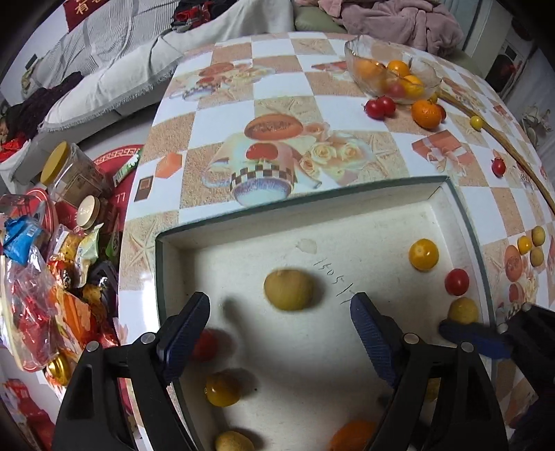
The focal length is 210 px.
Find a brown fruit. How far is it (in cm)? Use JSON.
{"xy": [288, 289], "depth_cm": 10.7}
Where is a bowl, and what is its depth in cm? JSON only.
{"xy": [392, 74], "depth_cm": 14.6}
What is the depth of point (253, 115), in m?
0.19
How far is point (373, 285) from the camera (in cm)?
12.9
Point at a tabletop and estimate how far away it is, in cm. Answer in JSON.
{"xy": [312, 114], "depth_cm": 18.5}
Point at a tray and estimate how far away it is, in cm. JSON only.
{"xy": [461, 221], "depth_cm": 11.5}
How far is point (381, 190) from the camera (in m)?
0.12
